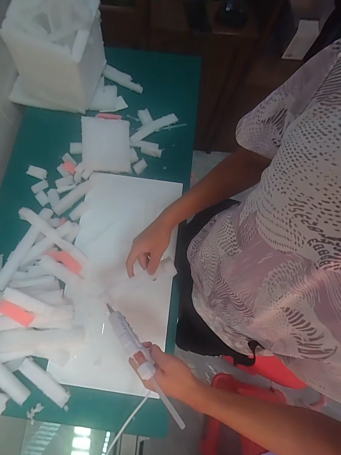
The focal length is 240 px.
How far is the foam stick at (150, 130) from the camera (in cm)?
81.1
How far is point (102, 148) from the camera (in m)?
0.77
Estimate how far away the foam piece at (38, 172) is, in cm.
77.4
